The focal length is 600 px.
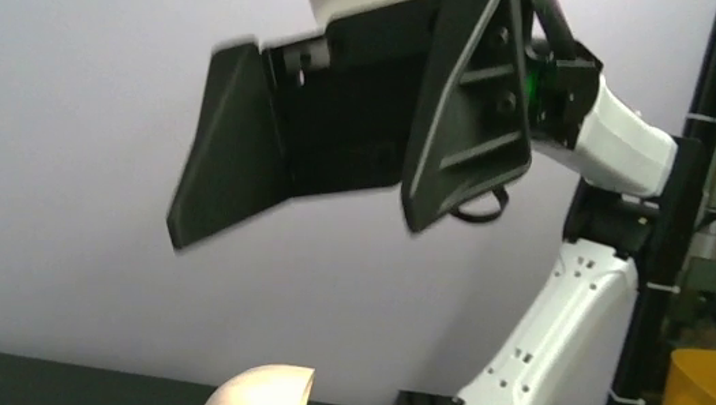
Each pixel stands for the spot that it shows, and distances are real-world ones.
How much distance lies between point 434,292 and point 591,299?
0.993ft

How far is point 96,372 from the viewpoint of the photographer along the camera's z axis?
0.745 meters

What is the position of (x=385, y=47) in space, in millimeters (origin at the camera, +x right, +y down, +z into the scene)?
(10, -58, 230)

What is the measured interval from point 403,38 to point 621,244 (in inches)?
14.65

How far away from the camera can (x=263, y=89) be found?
0.232m

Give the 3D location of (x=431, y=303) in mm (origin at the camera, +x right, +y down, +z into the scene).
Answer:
(98, 135, 782)

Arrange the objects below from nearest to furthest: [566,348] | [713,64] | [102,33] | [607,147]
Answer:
[607,147] < [566,348] < [713,64] < [102,33]

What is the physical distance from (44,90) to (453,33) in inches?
27.90

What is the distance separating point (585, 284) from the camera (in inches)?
19.80

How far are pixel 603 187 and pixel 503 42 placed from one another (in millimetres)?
337

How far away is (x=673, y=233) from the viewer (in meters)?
0.711

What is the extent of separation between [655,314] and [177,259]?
622 millimetres

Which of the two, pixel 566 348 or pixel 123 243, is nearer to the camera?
pixel 566 348

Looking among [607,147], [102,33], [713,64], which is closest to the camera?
[607,147]

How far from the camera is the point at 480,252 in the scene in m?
0.766

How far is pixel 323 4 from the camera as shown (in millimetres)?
239

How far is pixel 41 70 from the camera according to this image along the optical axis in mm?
749

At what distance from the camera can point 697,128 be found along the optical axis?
70.2cm

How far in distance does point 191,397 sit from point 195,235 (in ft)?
1.971

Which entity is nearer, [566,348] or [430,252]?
[566,348]

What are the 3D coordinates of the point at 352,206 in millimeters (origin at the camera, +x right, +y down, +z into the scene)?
(-7, 6, 762)

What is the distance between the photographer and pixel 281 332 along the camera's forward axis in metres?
0.799
